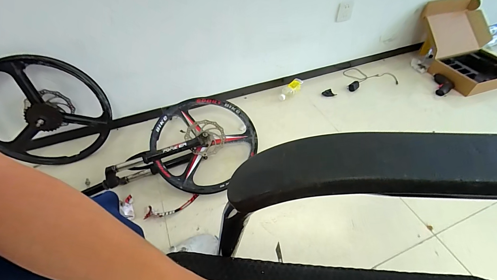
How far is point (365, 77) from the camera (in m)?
1.363
